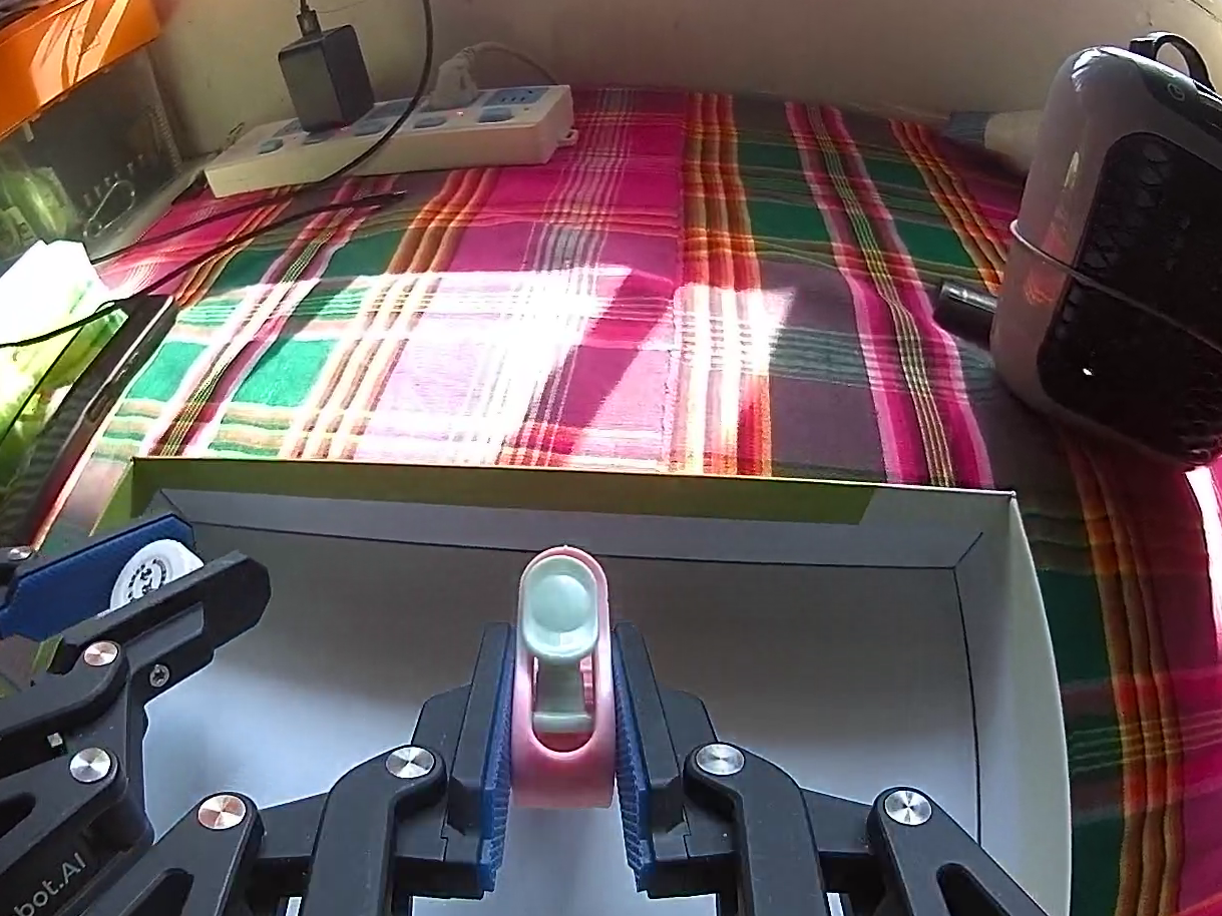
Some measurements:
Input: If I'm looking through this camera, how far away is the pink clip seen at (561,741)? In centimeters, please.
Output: About 10.1 cm.
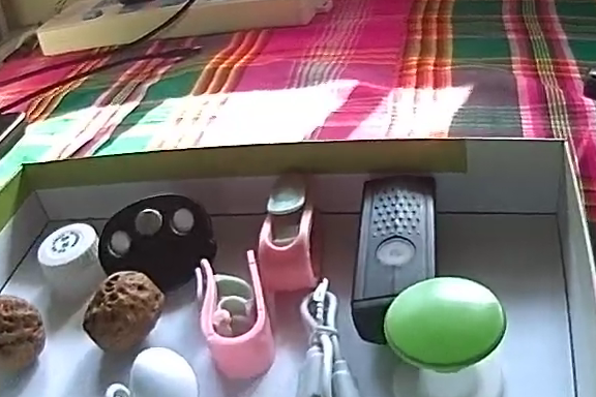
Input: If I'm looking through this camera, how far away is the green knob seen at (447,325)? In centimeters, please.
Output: About 17.0 cm.
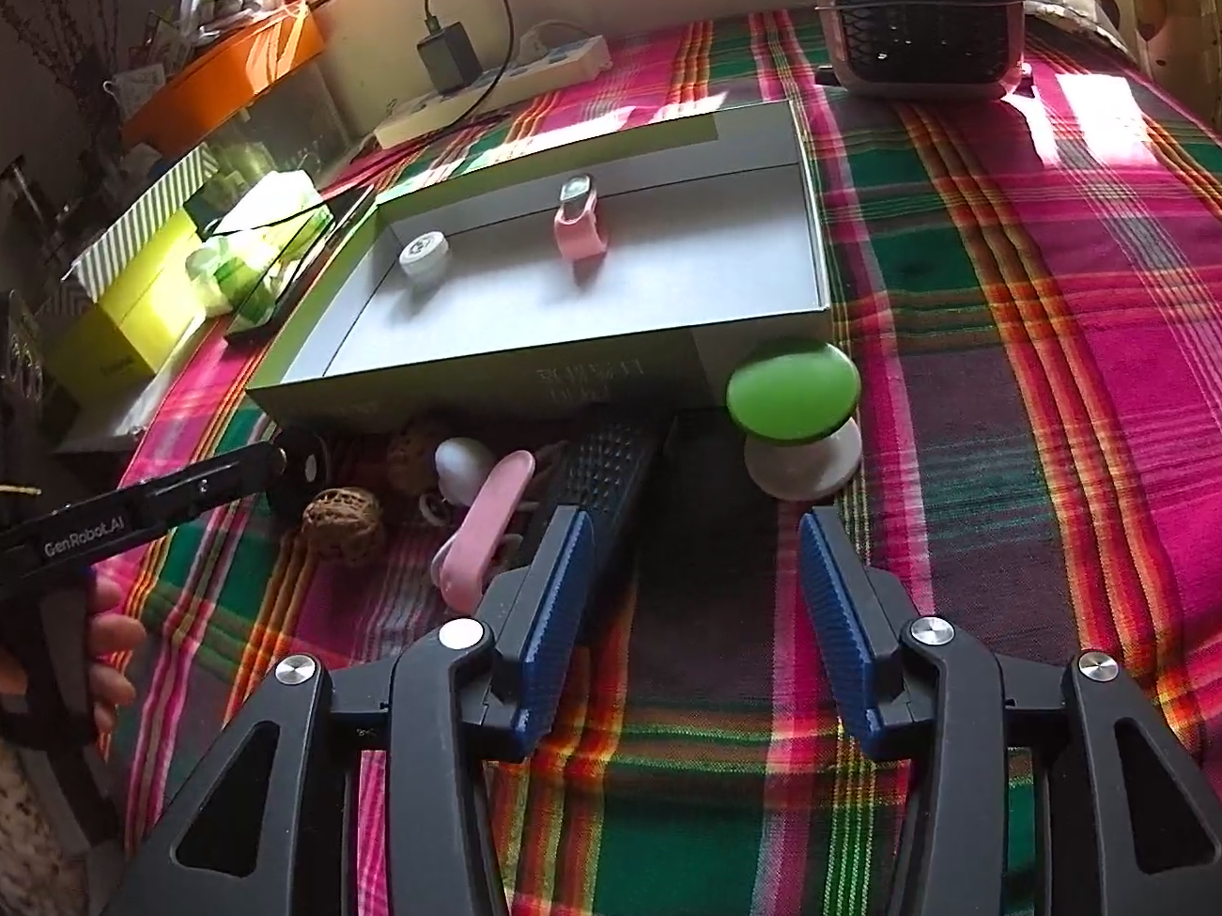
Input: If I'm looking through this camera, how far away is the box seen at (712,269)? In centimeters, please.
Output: About 22.6 cm.
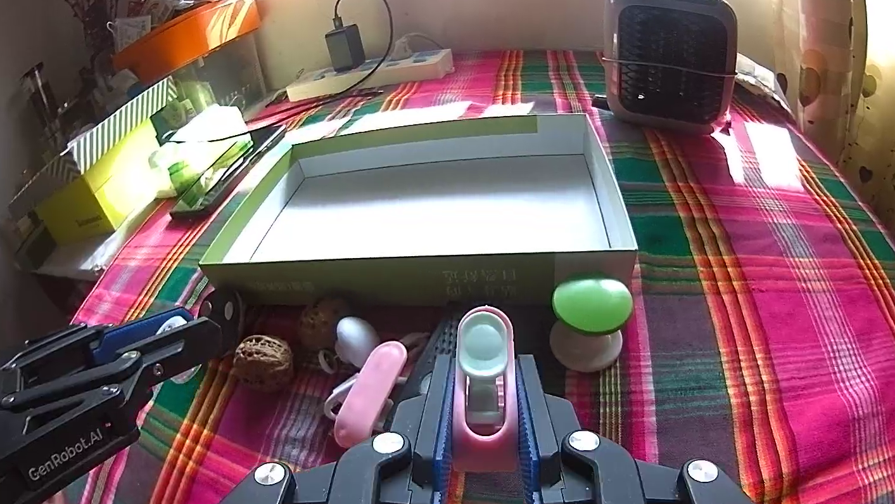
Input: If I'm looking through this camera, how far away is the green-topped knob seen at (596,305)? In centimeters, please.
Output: About 15.1 cm.
